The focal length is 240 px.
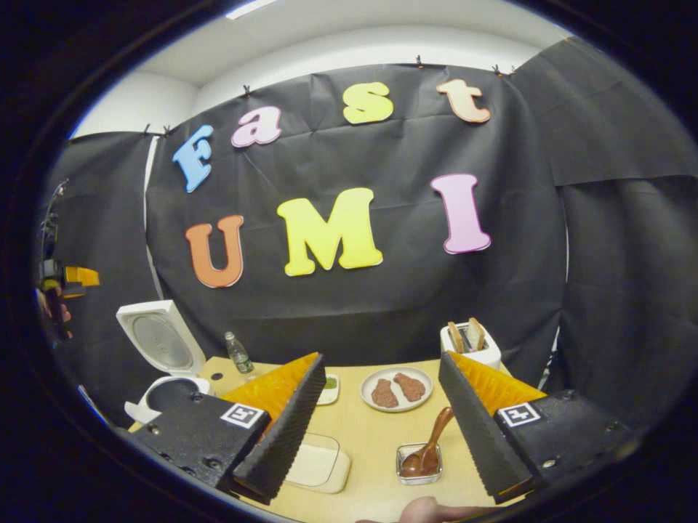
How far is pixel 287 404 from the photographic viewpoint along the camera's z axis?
83mm

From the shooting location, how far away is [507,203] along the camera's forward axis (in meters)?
0.73

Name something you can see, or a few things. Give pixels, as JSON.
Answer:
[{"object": "small square glass dish", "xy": [419, 465]}]

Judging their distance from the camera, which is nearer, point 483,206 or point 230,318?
point 483,206

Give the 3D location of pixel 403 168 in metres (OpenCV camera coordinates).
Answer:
(0.191, -0.392, 0.794)

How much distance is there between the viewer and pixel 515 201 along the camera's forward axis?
2.348 feet

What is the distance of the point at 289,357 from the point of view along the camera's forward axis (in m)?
0.88

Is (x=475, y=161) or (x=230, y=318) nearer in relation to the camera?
(x=475, y=161)

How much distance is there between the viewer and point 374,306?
0.83 meters

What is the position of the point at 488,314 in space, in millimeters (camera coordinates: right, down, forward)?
(527, 234, 765)

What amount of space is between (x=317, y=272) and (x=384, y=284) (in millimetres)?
249

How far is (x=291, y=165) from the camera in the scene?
842mm

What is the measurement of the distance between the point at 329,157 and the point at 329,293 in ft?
1.92

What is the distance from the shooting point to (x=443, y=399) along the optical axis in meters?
0.48

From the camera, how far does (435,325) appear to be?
797 mm

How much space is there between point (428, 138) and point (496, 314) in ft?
2.73

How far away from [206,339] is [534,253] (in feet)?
4.98

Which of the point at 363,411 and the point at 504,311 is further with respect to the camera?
the point at 504,311
